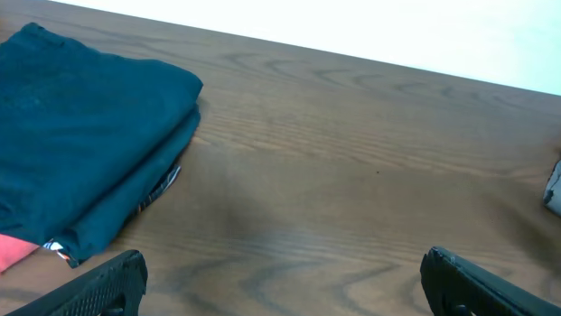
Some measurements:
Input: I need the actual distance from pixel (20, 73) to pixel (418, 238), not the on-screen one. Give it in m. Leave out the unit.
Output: 0.580
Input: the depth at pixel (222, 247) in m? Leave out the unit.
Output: 0.379
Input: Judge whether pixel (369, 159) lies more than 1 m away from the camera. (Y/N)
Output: N
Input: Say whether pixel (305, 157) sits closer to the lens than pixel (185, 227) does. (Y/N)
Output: N
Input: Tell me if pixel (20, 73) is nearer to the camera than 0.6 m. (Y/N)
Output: Y
